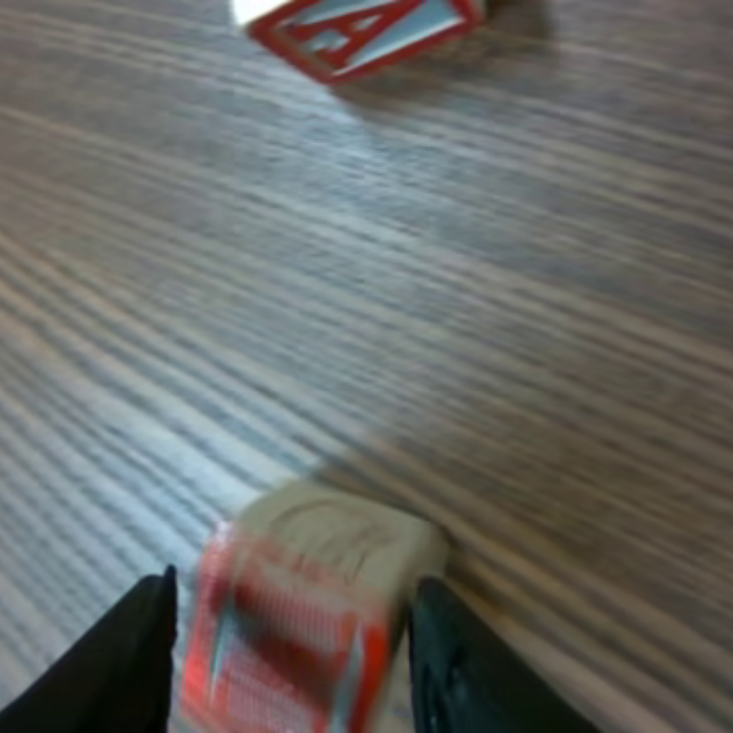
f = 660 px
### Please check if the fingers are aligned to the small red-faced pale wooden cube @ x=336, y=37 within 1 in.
no

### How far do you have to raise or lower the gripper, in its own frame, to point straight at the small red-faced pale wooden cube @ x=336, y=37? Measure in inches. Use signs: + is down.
-2.9

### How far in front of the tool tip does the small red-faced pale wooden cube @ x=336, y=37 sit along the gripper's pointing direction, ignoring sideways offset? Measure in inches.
1.6

